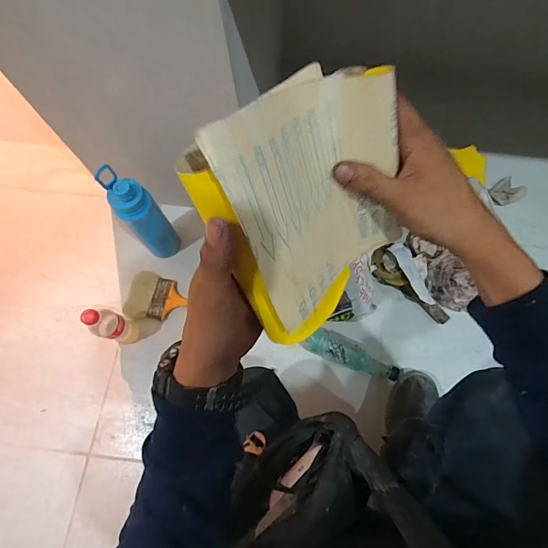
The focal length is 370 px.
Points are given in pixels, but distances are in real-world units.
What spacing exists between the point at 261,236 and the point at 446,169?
0.155 m

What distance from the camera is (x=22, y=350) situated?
2.950 ft

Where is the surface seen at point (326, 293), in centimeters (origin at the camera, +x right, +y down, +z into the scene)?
(4.5, 1.6, 30.9)

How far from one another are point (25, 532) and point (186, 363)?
0.803 m

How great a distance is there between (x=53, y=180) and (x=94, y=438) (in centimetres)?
69.4

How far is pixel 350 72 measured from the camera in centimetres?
24.9

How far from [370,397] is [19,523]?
0.770 m

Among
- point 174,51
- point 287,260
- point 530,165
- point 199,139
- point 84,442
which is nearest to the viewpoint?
point 199,139

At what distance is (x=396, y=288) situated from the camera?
90.2 centimetres

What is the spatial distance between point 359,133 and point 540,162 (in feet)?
3.181

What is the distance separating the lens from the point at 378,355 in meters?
0.851

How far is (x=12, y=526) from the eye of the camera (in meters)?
0.787

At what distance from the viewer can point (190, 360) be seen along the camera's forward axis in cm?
27.9

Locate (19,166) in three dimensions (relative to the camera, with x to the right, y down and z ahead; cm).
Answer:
(-74.2, -31.5, 111.7)

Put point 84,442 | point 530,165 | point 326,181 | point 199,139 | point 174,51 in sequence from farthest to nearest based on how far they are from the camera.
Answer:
point 530,165
point 84,442
point 174,51
point 326,181
point 199,139

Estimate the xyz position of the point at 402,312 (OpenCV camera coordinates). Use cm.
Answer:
(30.7, 9.2, 85.5)

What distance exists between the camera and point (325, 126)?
267 mm

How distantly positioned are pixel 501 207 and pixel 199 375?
977mm

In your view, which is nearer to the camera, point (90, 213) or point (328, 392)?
point (328, 392)

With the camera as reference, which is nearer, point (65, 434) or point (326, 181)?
point (326, 181)

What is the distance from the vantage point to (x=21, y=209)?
101.2 centimetres

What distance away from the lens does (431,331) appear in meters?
0.844

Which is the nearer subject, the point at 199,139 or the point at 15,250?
the point at 199,139
